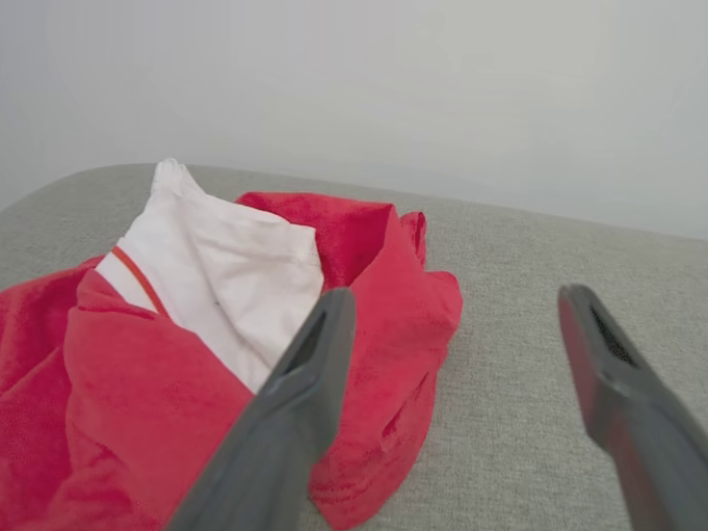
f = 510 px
Please tell me the depth of the spot at (454, 57) as seen from the camera.
A: 510 mm
B: 1615 mm
C: 908 mm
A
What is the depth value of the spot at (147, 367)?
A: 111 mm
B: 206 mm
B
What's the distance to the spot at (309, 281) from the camera position?
A: 121 mm
B: 263 mm
B
Is it the spot at (599, 261) or the spot at (184, 308) that's closer to the camera?
A: the spot at (184, 308)
B: the spot at (599, 261)
A
I'm wondering how far the spot at (309, 281) is from the spot at (147, 367).
A: 377 mm
B: 82 mm
C: 227 mm
D: 136 mm
B
From where the camera is, is the spot at (472, 214) the more distant one compared to the spot at (431, 519)?
A: No
B: Yes
B
Measure how far the spot at (431, 519) and the spot at (454, 57) are from each other.
A: 1531 mm
B: 438 mm
C: 819 mm
B
